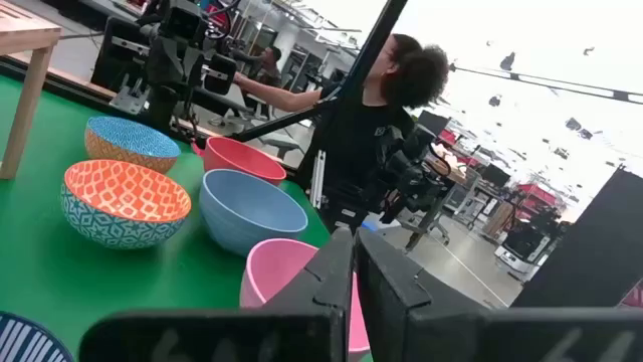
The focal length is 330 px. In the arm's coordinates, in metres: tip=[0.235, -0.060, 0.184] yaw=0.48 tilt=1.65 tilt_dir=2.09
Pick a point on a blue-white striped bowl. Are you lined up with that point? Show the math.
Blue-white striped bowl: at (30, 343)
Going straight down, the gripper lands: below the picture
Error right in the picture ≈ -0.110 m
Error up in the picture ≈ 0.044 m
Picture right, in the arm's axes = (cos(yaw), sin(yaw)) = (cos(0.48), sin(0.48)) = (0.887, 0.462)
Picture up, in the arm's axes = (-sin(yaw), cos(yaw)) = (-0.462, 0.887)
Move = error right × picture right + error up × picture up = -0.110 × (0.887, 0.462) + 0.044 × (-0.462, 0.887) = (-0.118, -0.012) m
New position = tip + move = (0.235, -0.060) + (-0.118, -0.012) = (0.117, -0.072) m
Distance to move = √((-0.118)² + (-0.012)²) = 0.119 m
Lined up (within 0.02 m)? 0.119 ≥ 0.02, so no
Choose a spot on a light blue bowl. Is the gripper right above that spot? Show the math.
Light blue bowl: at (275, 214)
Going straight down, the gripper lands: below the picture
Error right in the picture ≈ -0.017 m
Error up in the picture ≈ 0.376 m
Picture right, in the arm's axes = (cos(yaw), sin(yaw)) = (cos(0.48), sin(0.48)) = (0.887, 0.462)
Picture up, in the arm's axes = (-sin(yaw), cos(yaw)) = (-0.462, 0.887)
Move = error right × picture right + error up × picture up = -0.017 × (0.887, 0.462) + 0.376 × (-0.462, 0.887) = (-0.189, 0.326) m
New position = tip + move = (0.235, -0.060) + (-0.189, 0.326) = (0.046, 0.266) m
Distance to move = √((-0.189)² + 0.326²) = 0.377 m
Lined up (within 0.02 m)? 0.377 ≥ 0.02, so no
